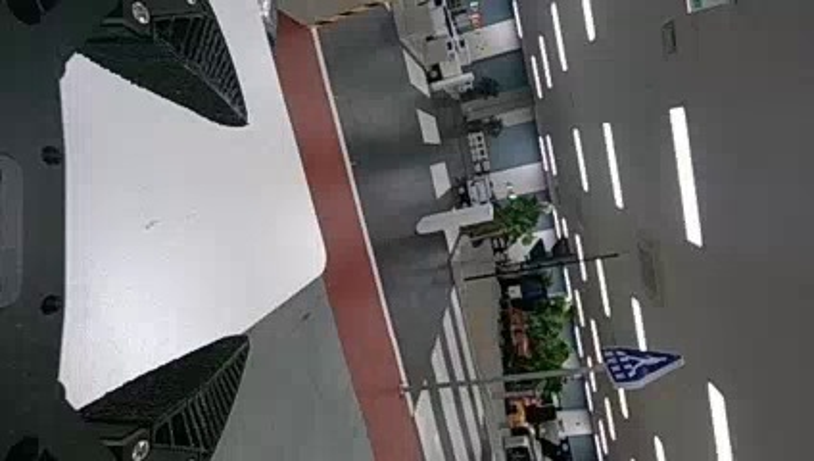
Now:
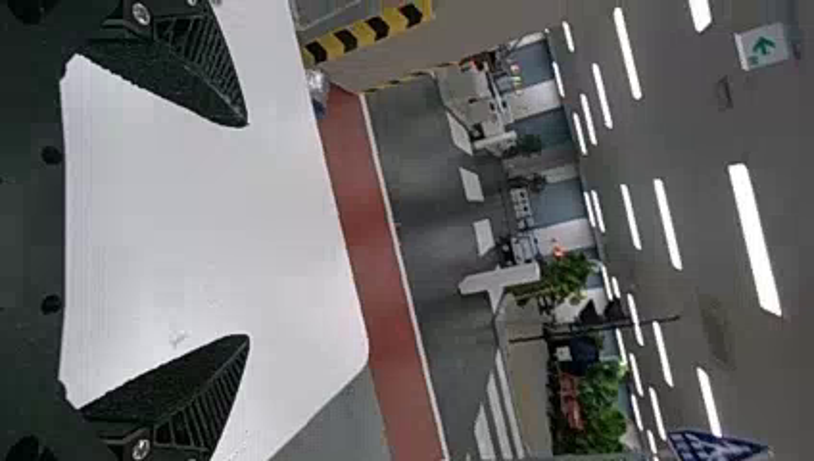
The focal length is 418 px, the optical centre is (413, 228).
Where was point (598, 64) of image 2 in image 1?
[556, 3]
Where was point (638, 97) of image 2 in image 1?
[592, 39]
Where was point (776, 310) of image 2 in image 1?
[699, 241]
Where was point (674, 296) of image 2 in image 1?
[615, 234]
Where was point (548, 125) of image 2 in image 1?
[505, 67]
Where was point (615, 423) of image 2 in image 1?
[559, 352]
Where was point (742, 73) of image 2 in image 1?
[687, 17]
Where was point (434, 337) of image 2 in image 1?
[392, 275]
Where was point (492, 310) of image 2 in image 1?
[448, 249]
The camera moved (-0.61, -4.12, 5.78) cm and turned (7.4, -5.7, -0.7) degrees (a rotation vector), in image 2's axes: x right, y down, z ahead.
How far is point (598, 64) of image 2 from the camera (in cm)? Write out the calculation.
In image 1: (556, 3)
Lens distortion: small
Without the rotation = (556, 3) rotated by (-7.4, 5.7, 0.7) degrees = (597, 63)
Parallax in x = 597 − 598 = -1 px, too small to triangulate
Depth ≈ 788.8 cm
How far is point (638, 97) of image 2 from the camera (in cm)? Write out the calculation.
In image 1: (592, 39)
Lens distortion: small
Without the rotation = (592, 39) rotated by (-7.4, 5.7, 0.7) degrees = (635, 96)
Parallax in x = 635 − 638 = -3 px, too small to triangulate
Depth ≈ 577.8 cm
